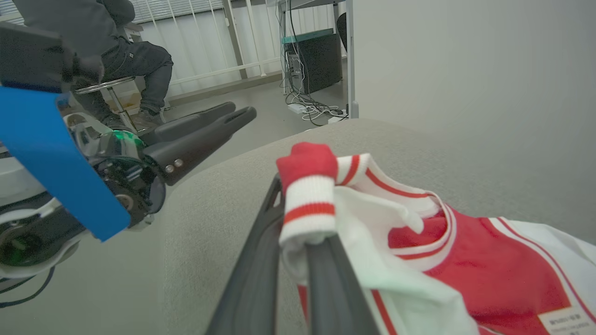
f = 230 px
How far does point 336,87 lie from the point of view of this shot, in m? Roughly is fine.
About 2.23 meters
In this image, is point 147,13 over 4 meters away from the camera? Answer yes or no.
No
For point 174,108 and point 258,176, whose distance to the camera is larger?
Point 174,108
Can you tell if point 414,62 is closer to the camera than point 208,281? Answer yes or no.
No
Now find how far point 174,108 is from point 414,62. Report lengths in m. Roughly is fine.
About 2.59 meters
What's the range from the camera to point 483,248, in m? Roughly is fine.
About 0.19 meters
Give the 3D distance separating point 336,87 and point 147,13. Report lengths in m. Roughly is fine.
About 2.07 meters
